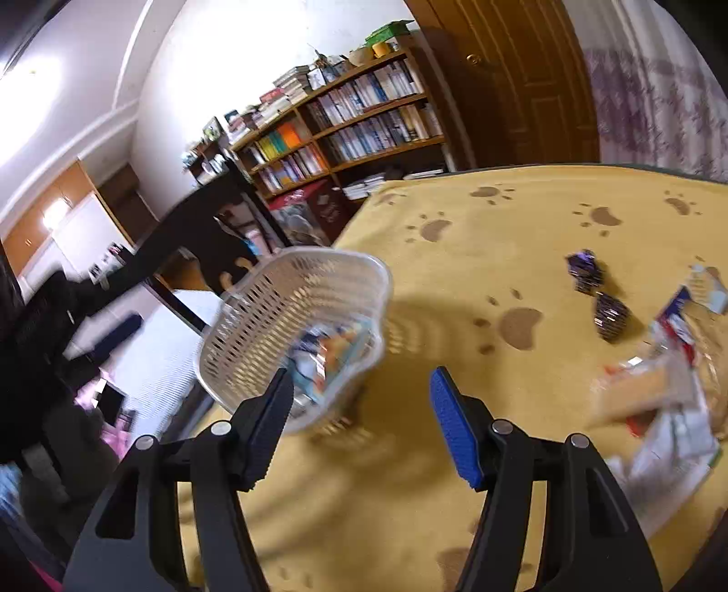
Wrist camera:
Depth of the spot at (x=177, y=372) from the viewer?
44.2 inches
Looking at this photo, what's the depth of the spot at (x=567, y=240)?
9.3 inches
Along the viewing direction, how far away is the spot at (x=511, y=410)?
6.6 inches
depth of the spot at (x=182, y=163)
104.0 inches
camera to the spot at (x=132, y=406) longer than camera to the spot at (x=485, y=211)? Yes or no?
Yes
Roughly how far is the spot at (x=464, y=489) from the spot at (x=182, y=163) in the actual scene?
151.3 inches
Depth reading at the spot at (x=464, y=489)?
5.7 inches
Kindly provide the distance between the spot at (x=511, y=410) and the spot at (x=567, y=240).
7.8 inches
